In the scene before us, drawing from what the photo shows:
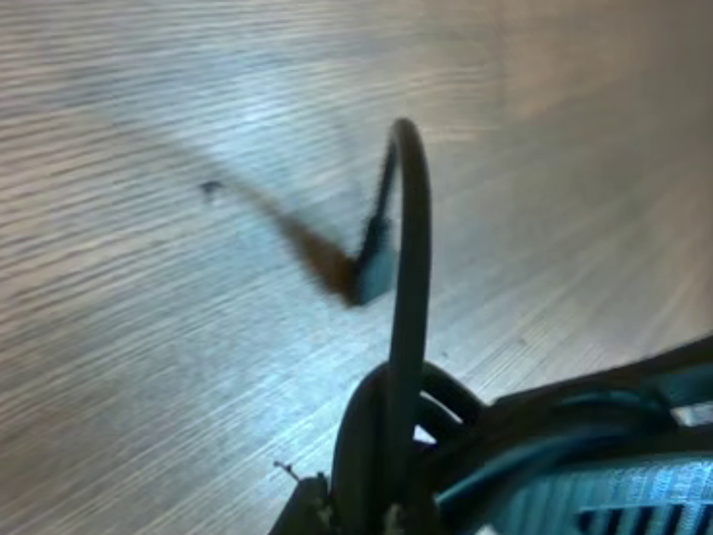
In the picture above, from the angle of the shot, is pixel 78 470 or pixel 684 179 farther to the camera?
pixel 684 179

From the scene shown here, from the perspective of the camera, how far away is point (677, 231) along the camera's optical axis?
58.3 cm

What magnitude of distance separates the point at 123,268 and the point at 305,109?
91 millimetres

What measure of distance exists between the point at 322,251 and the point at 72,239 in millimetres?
99

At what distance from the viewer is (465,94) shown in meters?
0.311

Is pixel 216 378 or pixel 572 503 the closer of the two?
pixel 572 503

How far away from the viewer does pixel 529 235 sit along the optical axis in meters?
0.377

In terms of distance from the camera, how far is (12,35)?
0.163 m

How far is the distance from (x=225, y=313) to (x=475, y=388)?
0.179m

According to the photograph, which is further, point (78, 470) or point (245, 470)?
point (245, 470)

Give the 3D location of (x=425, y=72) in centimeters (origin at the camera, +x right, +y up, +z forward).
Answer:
(3.1, 8.8, 28.6)

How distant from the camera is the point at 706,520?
10.7 cm

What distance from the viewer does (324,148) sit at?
0.247 m

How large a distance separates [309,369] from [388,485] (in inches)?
6.72

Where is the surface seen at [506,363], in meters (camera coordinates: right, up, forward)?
(0.090, -0.058, 0.374)

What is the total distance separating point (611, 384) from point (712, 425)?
20 mm

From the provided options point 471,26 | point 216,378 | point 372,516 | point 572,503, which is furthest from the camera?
point 471,26

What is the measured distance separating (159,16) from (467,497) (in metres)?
0.163

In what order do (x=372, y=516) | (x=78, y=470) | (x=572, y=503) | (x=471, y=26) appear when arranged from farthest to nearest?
(x=471, y=26)
(x=78, y=470)
(x=572, y=503)
(x=372, y=516)

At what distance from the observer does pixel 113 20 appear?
0.182 metres

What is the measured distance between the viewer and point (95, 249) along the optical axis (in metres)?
0.185

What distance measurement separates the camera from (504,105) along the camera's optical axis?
338 millimetres

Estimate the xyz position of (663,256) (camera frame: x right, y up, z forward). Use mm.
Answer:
(278, 9, 564)
